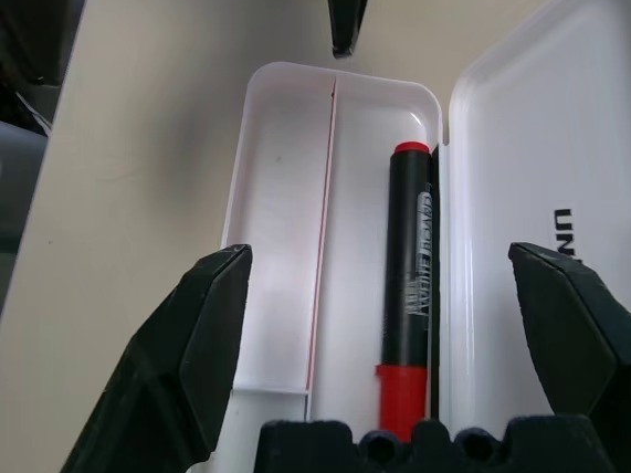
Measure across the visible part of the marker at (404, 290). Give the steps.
Real span ≈ 1.7 cm
Edges: (385, 290), (430, 292)
Span in pixels = √((430 - 385)² + (292 - 290)²) = 45 px
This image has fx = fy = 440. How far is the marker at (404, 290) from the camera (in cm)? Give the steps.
Distance from the camera = focal length · real span / span in pixels = 440 · 1.7 / 45 = 16.6 cm
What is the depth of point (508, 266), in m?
0.151
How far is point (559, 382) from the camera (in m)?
0.092
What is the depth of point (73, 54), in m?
0.188
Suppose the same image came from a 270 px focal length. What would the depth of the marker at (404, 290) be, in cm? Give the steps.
Distance from the camera = focal length · real span / span in pixels = 270 · 1.7 / 45 = 10.2 cm
